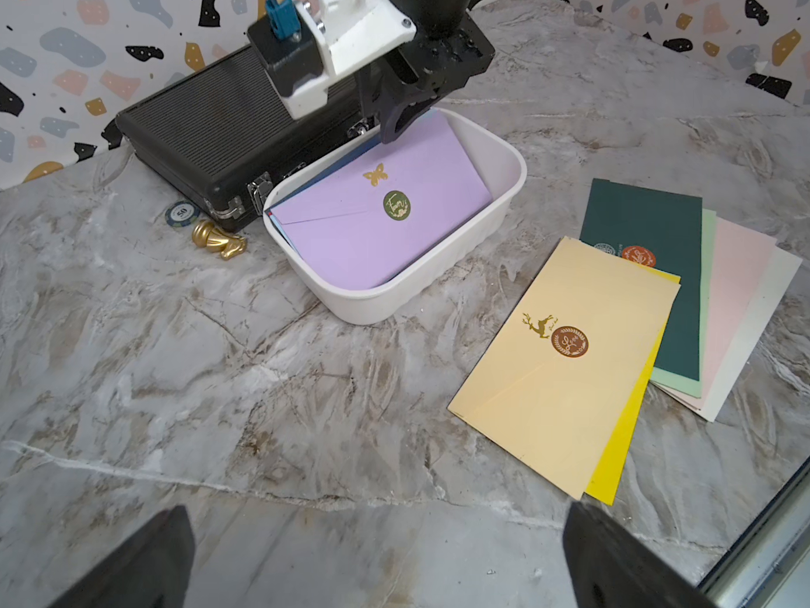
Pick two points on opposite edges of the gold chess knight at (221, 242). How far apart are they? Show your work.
Real size ≈ 5.4 cm
Edge pixels: (194, 228), (241, 253)
Apparent size = √((241 - 194)² + (253 - 228)²) = 53 px
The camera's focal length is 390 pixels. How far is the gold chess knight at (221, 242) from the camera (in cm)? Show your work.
Distance = focal length × real size / apparent size = 390 × 5.4 / 53 = 39.7 cm
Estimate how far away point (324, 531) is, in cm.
27.8
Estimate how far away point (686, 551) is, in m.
0.266
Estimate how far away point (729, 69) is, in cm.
60.7
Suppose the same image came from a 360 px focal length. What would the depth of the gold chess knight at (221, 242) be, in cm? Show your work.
Distance = focal length × real size / apparent size = 360 × 5.4 / 53 = 36.7 cm
